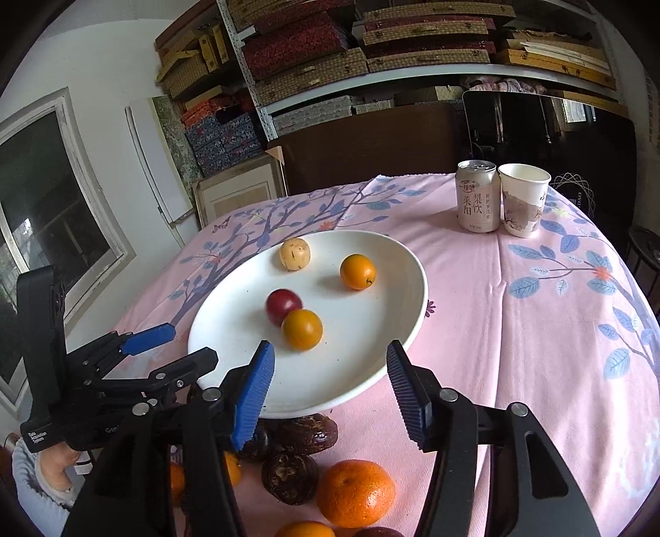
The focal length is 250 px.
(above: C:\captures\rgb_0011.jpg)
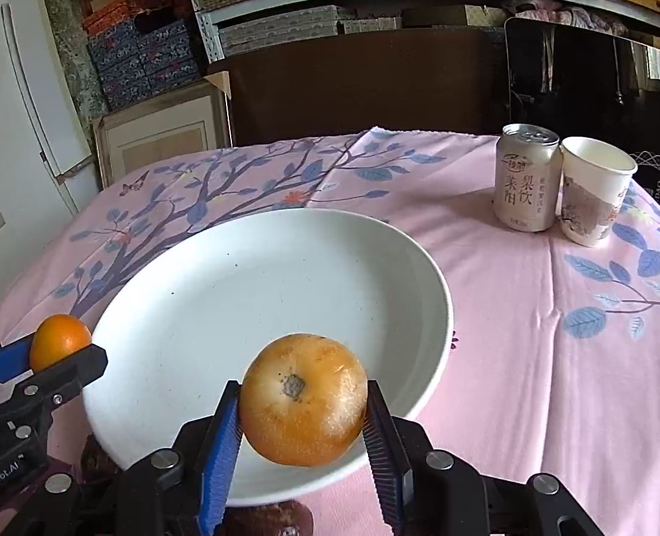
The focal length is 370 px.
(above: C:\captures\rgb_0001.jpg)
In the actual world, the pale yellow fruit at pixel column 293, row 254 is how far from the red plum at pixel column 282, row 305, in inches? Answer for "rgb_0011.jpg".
approx. 3.8 inches
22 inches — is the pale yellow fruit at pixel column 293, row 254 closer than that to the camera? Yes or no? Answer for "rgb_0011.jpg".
yes
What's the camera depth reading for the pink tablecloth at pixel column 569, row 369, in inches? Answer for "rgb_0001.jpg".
approx. 7.6 inches
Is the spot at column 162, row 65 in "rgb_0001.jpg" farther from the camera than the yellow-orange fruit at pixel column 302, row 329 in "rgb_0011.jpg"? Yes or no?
yes
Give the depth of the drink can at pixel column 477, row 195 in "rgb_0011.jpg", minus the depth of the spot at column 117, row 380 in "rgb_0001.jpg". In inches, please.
2.1 inches
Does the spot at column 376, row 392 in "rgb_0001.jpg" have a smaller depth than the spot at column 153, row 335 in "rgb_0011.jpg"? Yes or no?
yes
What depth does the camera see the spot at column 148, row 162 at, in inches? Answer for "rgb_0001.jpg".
approx. 48.5 inches
